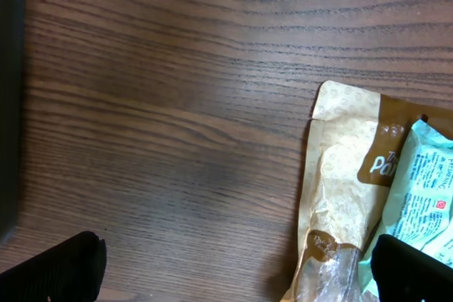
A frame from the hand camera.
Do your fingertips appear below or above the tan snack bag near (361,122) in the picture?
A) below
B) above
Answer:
A) below
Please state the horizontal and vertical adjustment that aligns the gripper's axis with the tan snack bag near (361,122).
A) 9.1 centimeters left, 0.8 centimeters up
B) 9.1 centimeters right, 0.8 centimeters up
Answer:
B) 9.1 centimeters right, 0.8 centimeters up
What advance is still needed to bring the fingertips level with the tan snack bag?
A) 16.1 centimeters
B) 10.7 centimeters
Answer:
B) 10.7 centimeters
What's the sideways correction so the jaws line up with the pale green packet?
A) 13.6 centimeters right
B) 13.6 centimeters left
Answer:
A) 13.6 centimeters right
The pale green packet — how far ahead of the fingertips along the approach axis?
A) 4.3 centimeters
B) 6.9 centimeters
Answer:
B) 6.9 centimeters
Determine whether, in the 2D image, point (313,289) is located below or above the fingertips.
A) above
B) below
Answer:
B) below
